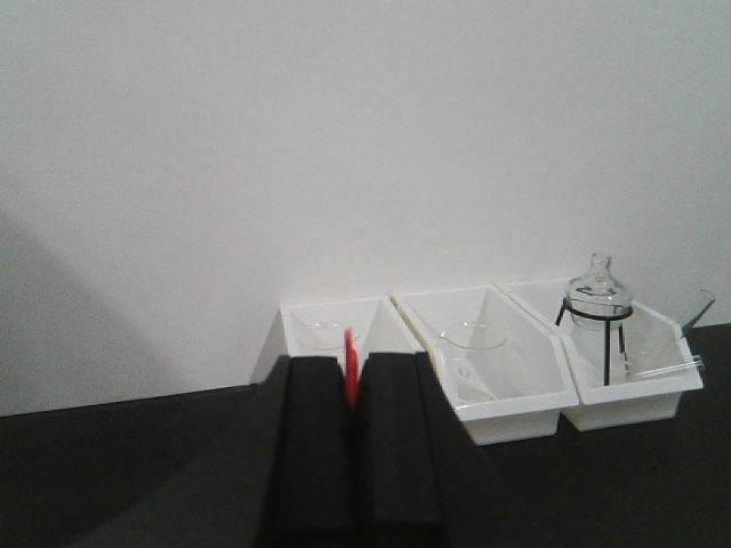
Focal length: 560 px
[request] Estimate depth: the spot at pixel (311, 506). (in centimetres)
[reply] 7.7 cm.
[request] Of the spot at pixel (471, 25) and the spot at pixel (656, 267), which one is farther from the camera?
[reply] The spot at pixel (656, 267).
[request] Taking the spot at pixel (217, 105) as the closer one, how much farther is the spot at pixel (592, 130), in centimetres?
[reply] 10.6 cm.
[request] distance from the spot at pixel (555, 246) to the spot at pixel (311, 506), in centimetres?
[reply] 83.2 cm.
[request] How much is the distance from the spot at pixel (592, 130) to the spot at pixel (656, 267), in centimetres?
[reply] 25.5 cm.
